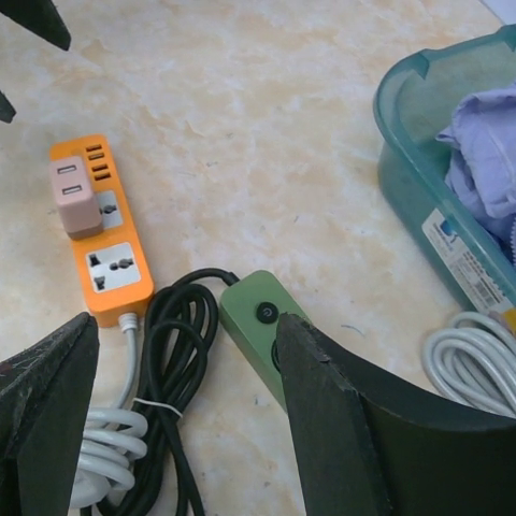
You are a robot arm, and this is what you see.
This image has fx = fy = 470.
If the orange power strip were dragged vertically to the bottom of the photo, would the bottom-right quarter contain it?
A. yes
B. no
B
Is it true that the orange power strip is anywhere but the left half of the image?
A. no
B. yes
A
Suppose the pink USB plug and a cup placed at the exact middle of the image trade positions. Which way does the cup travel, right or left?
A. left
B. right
A
